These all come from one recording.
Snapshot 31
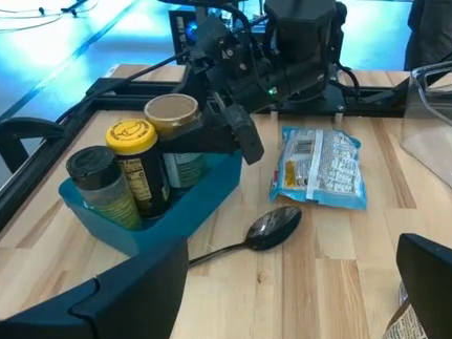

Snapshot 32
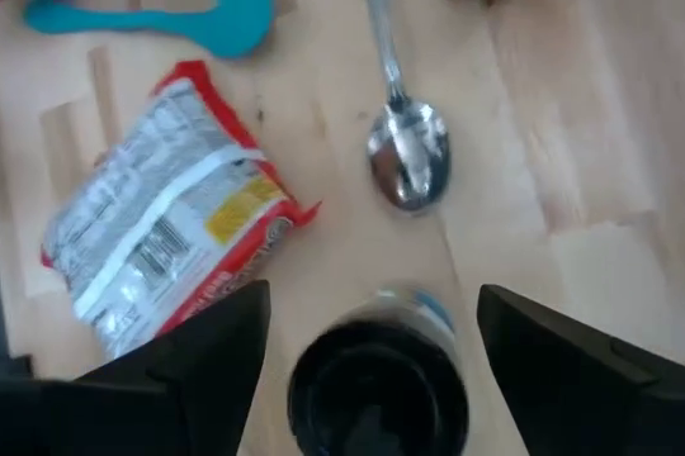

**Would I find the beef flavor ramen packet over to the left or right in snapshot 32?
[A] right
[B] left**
B

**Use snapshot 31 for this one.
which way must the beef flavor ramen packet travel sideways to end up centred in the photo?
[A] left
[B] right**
A

